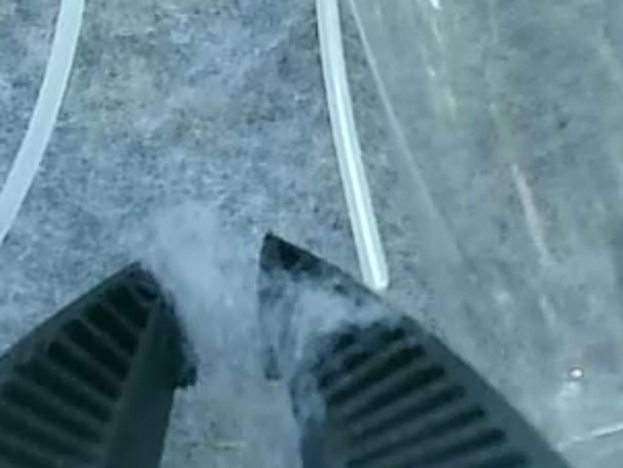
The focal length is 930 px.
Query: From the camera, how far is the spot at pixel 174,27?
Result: It's about 13.2 centimetres away.
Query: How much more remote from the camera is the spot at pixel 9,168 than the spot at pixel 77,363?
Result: 2.5 centimetres, approximately.
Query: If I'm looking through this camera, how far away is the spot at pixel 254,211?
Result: 13.4 centimetres or so.
